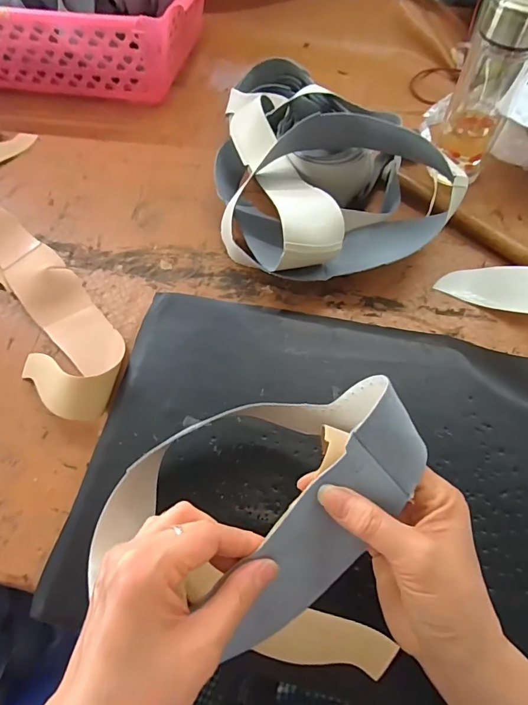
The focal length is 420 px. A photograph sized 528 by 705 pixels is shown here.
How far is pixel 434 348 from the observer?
1.400 feet

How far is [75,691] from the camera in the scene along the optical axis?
0.193 metres

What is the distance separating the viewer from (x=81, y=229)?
0.530 m

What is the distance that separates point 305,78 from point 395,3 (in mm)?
299

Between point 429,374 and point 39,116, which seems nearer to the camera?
point 429,374

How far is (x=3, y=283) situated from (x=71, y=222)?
11.4cm

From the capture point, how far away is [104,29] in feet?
1.776

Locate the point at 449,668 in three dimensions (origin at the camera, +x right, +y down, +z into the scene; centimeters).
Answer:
(10.3, 17.4, 23.5)

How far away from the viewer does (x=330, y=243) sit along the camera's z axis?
43.2 centimetres

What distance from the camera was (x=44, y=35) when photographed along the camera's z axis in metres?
0.555

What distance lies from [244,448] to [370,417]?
161 mm

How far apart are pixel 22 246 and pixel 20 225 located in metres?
0.033

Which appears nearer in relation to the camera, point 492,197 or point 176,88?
point 492,197

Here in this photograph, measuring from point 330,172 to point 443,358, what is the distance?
247mm

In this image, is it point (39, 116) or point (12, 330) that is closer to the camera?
point (12, 330)

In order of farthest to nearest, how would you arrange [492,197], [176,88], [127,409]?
[176,88] > [492,197] > [127,409]

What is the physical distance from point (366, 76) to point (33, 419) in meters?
0.720

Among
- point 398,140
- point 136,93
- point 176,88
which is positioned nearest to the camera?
point 398,140

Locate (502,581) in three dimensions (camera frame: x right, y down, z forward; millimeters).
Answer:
(188, 180, 333)

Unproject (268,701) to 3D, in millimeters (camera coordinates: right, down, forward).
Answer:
(4, 294, 358)

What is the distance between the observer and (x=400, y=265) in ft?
1.643

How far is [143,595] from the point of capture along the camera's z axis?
0.660 ft

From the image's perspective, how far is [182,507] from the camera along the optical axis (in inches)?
10.58
